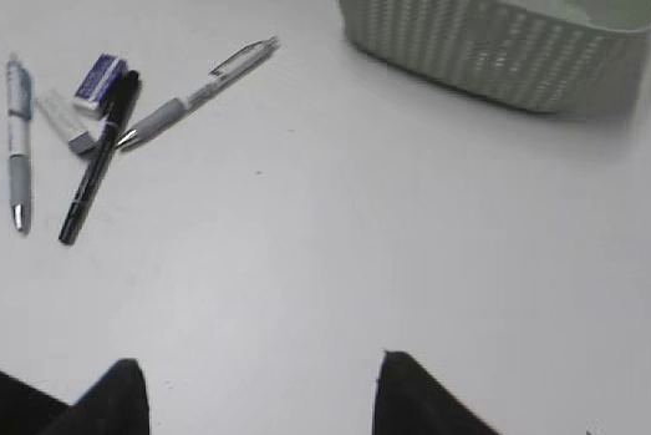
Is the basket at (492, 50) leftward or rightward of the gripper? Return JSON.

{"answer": "right"}

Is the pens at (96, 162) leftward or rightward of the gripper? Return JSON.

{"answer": "left"}

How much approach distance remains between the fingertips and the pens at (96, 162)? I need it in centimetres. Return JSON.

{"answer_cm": 29.1}

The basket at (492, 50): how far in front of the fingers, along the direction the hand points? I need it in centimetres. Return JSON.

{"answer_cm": 29.7}

